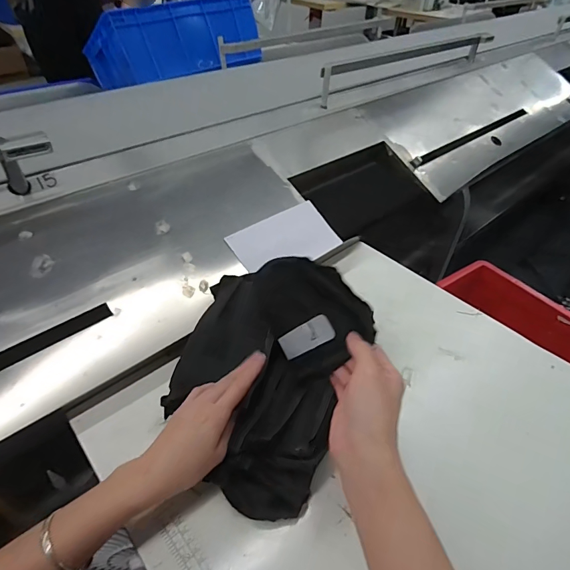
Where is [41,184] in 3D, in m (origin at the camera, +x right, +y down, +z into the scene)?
(-0.431, -0.177, 0.682)

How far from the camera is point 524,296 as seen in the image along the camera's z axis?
1103 mm

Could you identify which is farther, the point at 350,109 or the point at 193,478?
the point at 350,109

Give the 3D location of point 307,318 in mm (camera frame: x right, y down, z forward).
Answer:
(22, 32, 378)

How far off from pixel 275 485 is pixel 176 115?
120.9 centimetres

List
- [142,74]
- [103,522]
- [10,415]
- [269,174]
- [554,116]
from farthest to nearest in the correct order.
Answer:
1. [554,116]
2. [142,74]
3. [269,174]
4. [10,415]
5. [103,522]

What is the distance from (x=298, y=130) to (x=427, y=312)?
2.170 feet

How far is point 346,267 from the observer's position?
655 mm

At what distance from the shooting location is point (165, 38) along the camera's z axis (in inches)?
48.97

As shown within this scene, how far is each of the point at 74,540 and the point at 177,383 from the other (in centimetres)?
17.3

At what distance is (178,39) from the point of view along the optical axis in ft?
4.148

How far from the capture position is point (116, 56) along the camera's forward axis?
1.223m

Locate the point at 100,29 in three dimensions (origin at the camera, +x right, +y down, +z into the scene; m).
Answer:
(-0.571, -0.793, 1.193)

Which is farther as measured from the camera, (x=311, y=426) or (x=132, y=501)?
(x=311, y=426)

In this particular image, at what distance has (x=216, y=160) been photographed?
2.718ft

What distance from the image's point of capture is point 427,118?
1193 mm

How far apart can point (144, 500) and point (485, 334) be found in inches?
18.68

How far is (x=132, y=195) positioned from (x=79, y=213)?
99mm

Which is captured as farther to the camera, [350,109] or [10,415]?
[350,109]

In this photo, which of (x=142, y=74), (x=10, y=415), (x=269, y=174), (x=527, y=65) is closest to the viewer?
(x=10, y=415)

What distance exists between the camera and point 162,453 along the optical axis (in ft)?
1.140

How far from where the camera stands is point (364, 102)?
1.135 m

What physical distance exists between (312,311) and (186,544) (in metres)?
0.245
